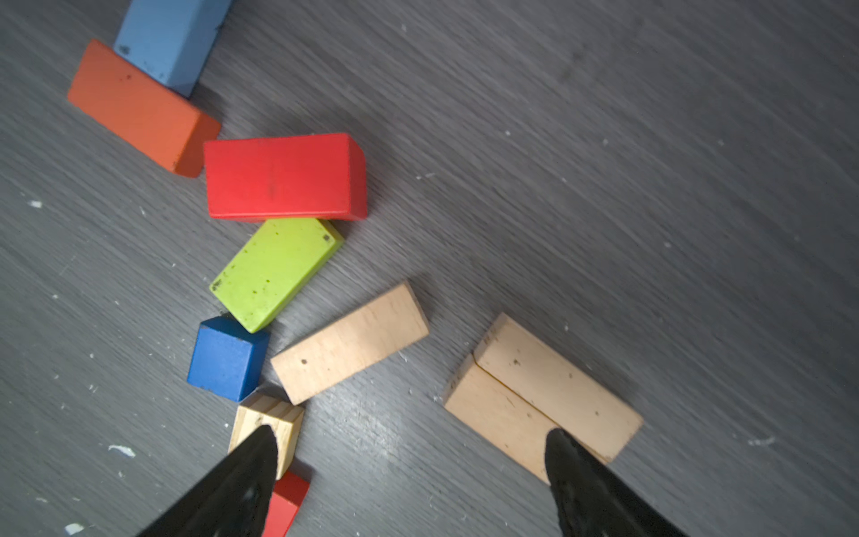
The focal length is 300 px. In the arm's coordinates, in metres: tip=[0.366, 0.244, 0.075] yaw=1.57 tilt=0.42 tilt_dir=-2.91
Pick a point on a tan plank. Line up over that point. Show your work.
Tan plank: at (386, 325)
Spot straight below the gripper: (423, 369)
Offset right in the picture ≈ -0.016 m
Offset up in the picture ≈ 0.024 m
Picture right, in the arm's axes = (cos(yaw), sin(yaw)) = (cos(1.57), sin(1.57)) = (0.001, 1.000)
Picture up, in the arm's axes = (-sin(yaw), cos(yaw)) = (-1.000, 0.001)
Move = offset right × picture right + offset up × picture up = -0.016 × (0.001, 1.000) + 0.024 × (-1.000, 0.001) = (-0.024, -0.016) m
New position = tip + move = (0.366, 0.244) + (-0.024, -0.016) = (0.342, 0.228) m
Length of the move = √((-0.024)² + (-0.016)²) = 0.029 m
Lined up already (within 0.02 m)? 0.029 ≥ 0.02, so no
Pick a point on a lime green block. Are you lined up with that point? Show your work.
Lime green block: at (291, 247)
Spot straight below the gripper: (423, 369)
Offset right in the picture ≈ -0.059 m
Offset up in the picture ≈ 0.058 m
Picture right, in the arm's axes = (cos(yaw), sin(yaw)) = (cos(1.57), sin(1.57)) = (0.001, 1.000)
Picture up, in the arm's axes = (-sin(yaw), cos(yaw)) = (-1.000, 0.001)
Move = offset right × picture right + offset up × picture up = -0.059 × (0.001, 1.000) + 0.058 × (-1.000, 0.001) = (-0.058, -0.059) m
New position = tip + move = (0.366, 0.244) + (-0.058, -0.059) = (0.308, 0.185) m
Length of the move = √((-0.058)² + (-0.059)²) = 0.083 m
Lined up (within 0.02 m)? 0.083 ≥ 0.02, so no
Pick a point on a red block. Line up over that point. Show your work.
Red block: at (299, 176)
Spot straight below the gripper: (423, 369)
Offset right in the picture ≈ -0.047 m
Offset up in the picture ≈ 0.084 m
Picture right, in the arm's axes = (cos(yaw), sin(yaw)) = (cos(1.57), sin(1.57)) = (0.001, 1.000)
Picture up, in the arm's axes = (-sin(yaw), cos(yaw)) = (-1.000, 0.001)
Move = offset right × picture right + offset up × picture up = -0.047 × (0.001, 1.000) + 0.084 × (-1.000, 0.001) = (-0.084, -0.047) m
New position = tip + move = (0.366, 0.244) + (-0.084, -0.047) = (0.282, 0.197) m
Length of the move = √((-0.084)² + (-0.047)²) = 0.096 m
Lined up already (within 0.02 m)? 0.096 ≥ 0.02, so no
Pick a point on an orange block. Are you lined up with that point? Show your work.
Orange block: at (114, 92)
Spot straight below the gripper: (423, 369)
Offset right in the picture ≈ -0.139 m
Offset up in the picture ≈ 0.124 m
Picture right, in the arm's axes = (cos(yaw), sin(yaw)) = (cos(1.57), sin(1.57)) = (0.001, 1.000)
Picture up, in the arm's axes = (-sin(yaw), cos(yaw)) = (-1.000, 0.001)
Move = offset right × picture right + offset up × picture up = -0.139 × (0.001, 1.000) + 0.124 × (-1.000, 0.001) = (-0.124, -0.139) m
New position = tip + move = (0.366, 0.244) + (-0.124, -0.139) = (0.242, 0.105) m
Length of the move = √((-0.124)² + (-0.139)²) = 0.186 m
Lined up (within 0.02 m)? 0.186 ≥ 0.02, so no
